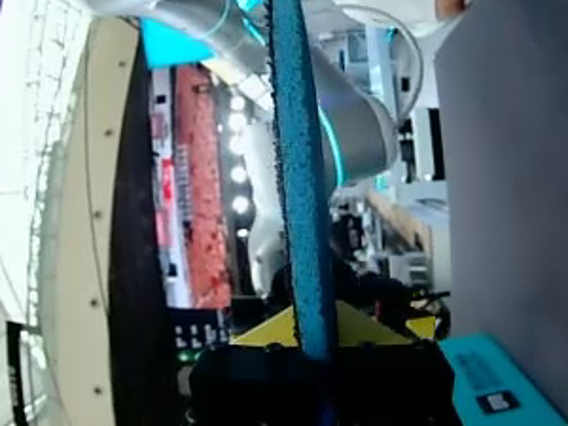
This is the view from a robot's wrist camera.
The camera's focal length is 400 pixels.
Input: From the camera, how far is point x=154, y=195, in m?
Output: 6.720 meters or so.
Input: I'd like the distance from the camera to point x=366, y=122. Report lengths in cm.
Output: Point x=366, y=122 sits about 42.5 centimeters away.
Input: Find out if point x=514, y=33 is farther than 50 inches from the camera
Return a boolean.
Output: False
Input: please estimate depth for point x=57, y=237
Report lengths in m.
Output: Maybe 5.638 meters.
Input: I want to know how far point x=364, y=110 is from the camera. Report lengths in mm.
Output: 429 millimeters, roughly.
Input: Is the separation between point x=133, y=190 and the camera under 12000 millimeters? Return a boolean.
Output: True
